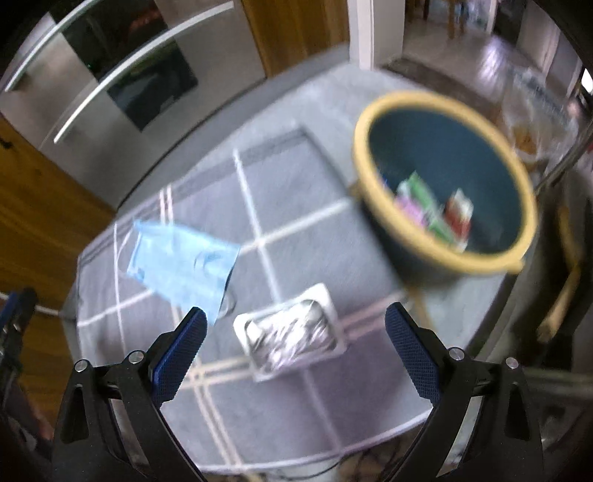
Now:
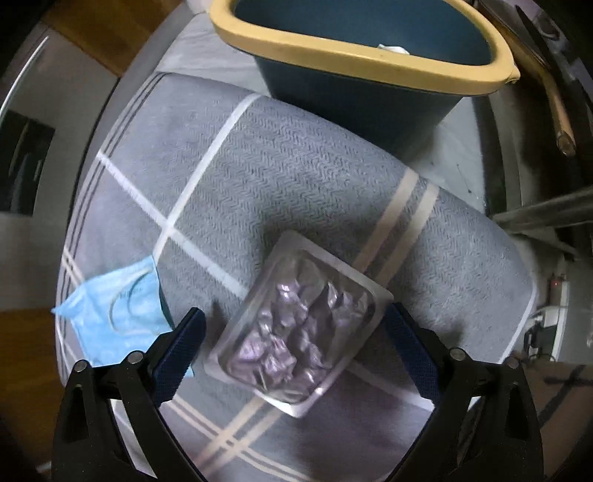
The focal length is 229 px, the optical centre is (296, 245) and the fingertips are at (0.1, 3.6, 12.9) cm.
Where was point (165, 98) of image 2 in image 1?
[300, 158]
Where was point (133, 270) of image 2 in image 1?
[222, 243]
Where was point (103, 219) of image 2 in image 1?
[215, 200]
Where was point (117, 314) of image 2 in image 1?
[193, 262]
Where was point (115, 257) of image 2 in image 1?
[211, 228]
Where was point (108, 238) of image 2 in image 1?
[213, 213]
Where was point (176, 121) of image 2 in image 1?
[299, 181]
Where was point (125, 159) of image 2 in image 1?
[253, 176]
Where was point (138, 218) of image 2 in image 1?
[242, 217]
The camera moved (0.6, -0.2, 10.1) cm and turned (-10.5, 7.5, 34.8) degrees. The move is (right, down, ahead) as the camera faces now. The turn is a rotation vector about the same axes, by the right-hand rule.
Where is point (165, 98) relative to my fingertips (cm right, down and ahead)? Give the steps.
In image 1: (300, 158)
Lens distortion: too large to triangulate
Depth by eye: about 14.0 cm
Right of the camera: about -11.1 cm
Down from the camera: about -12.4 cm
Offset = (right, down, depth) - fingertips = (-11.1, -12.4, 14.0) - (0.1, 3.6, 12.9) = (-11.2, -16.0, 1.1) cm
Would closing now pinch that exact spot? no
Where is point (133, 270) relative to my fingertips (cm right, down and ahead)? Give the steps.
In image 1: (222, 243)
Lens distortion: too large to triangulate
Depth by eye: about 13.6 cm
Right of the camera: about -12.0 cm
Down from the camera: about 1.8 cm
Offset = (right, down, depth) - fingertips = (-12.0, 1.8, 13.6) - (0.1, 3.6, 12.9) = (-12.1, -1.8, 0.7) cm
Would closing now pinch that exact spot? no
